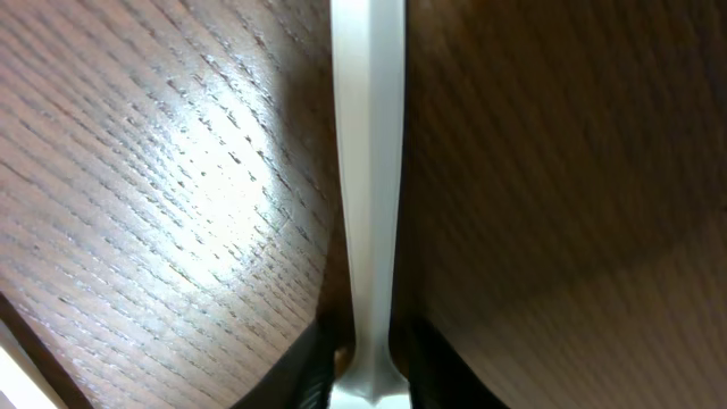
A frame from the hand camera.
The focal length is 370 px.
the spot at 414,272 depth estimate = 0.086 m
distance camera to the spot at 394,369 = 0.098 m
viewer distance to the spot at 431,281 = 0.088 m
the spot at 414,238 / the spot at 258,224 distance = 0.034 m
the spot at 414,238 camera range = 0.081 m
